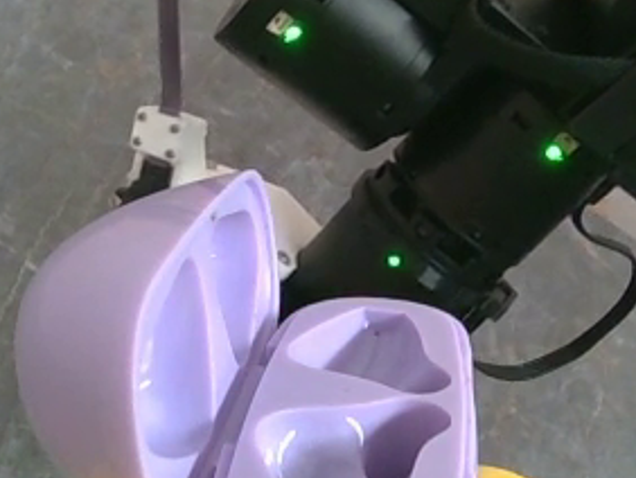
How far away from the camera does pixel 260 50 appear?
25.3 cm

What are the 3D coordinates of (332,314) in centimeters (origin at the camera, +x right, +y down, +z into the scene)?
(0.2, 0.8, 9.6)

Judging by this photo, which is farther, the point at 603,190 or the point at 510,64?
the point at 603,190

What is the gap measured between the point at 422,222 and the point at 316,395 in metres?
0.206

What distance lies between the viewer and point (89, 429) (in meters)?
0.064

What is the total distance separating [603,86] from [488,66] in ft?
0.136

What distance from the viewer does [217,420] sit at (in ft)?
0.256

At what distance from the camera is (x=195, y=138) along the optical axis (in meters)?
0.320

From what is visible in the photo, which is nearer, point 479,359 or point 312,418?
point 312,418

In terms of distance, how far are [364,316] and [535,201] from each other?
0.183 m

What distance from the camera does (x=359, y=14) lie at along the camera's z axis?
0.804 ft

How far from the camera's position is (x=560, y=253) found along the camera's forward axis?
61.7 cm

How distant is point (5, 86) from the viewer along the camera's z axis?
0.506 meters

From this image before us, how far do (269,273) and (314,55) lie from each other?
16.1 centimetres

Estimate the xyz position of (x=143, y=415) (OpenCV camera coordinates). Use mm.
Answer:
(-13, 13, 66)

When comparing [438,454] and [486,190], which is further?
[486,190]

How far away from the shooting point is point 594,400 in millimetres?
523

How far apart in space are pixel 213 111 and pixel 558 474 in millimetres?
300

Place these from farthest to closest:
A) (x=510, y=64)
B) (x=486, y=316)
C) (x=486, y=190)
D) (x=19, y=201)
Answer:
(x=19, y=201) > (x=486, y=316) > (x=486, y=190) > (x=510, y=64)

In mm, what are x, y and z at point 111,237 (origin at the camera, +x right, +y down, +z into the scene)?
(-17, 0, 72)

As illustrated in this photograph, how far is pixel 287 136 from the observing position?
1.917 ft

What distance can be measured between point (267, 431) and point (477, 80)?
21.1 centimetres

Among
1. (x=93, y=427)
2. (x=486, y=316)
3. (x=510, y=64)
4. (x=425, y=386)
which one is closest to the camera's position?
(x=93, y=427)
